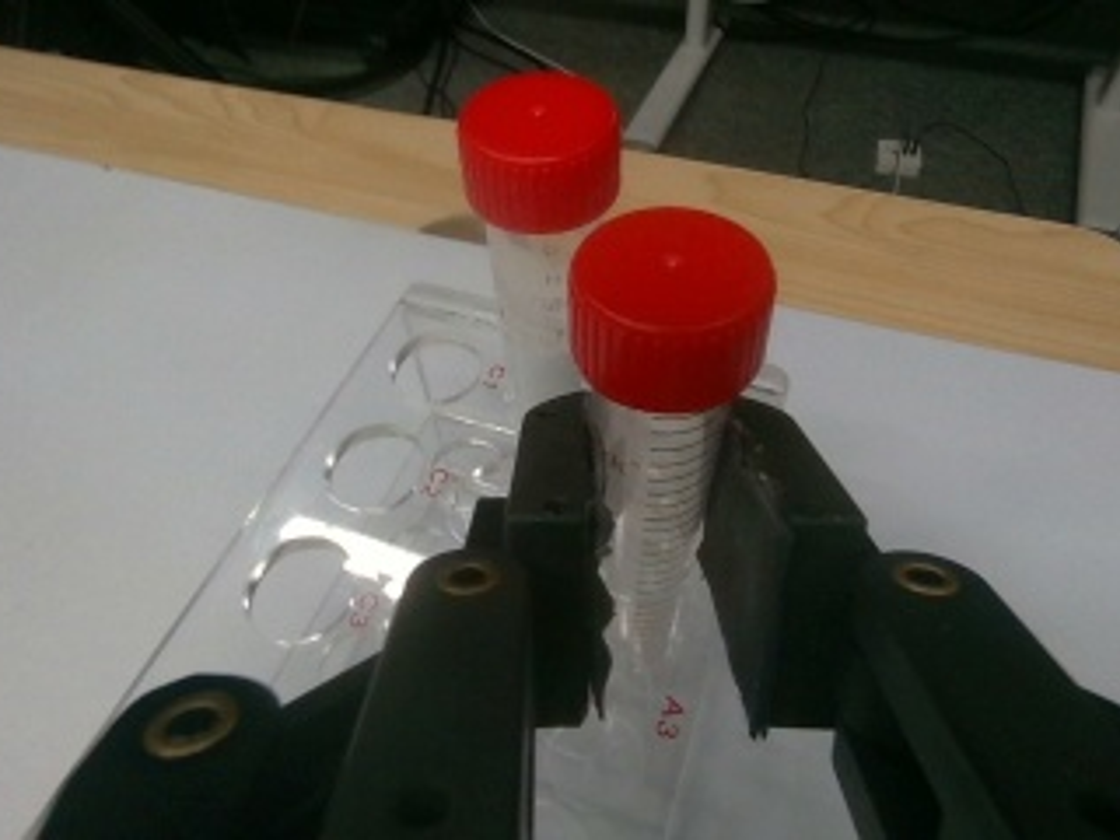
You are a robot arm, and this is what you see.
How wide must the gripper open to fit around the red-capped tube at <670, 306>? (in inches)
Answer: 0.7
